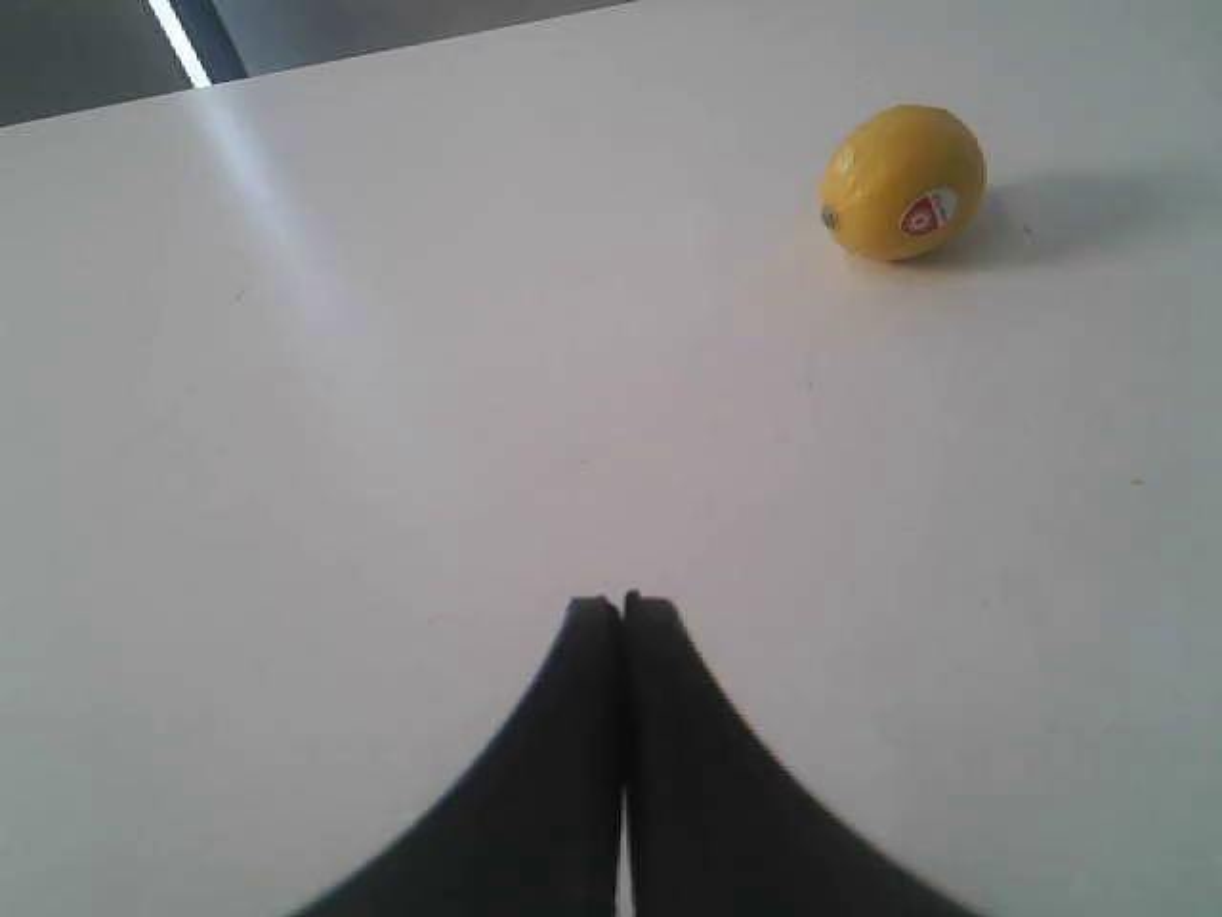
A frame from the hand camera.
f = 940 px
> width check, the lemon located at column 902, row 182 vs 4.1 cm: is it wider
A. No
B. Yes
B
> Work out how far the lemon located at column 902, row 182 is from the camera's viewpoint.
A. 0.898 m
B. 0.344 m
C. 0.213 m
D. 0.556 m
B
